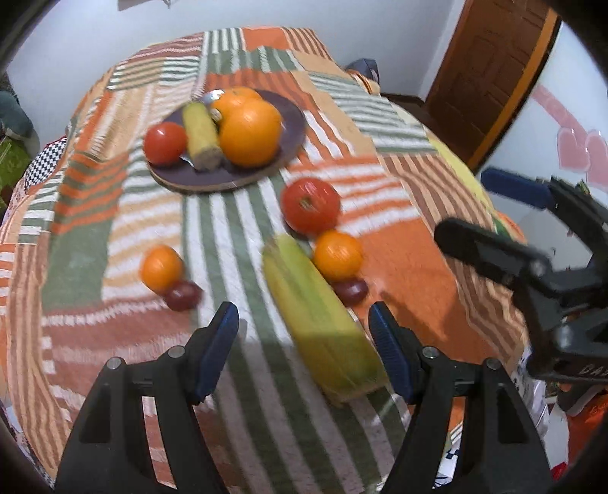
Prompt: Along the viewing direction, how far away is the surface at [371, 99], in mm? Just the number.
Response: 346

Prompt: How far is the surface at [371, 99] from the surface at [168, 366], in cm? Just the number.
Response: 44.5

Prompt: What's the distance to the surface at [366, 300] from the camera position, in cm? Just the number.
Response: 15.9

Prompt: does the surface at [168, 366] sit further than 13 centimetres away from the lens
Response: nope

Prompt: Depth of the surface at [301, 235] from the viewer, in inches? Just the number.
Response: 7.4

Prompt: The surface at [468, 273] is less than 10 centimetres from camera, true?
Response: nope

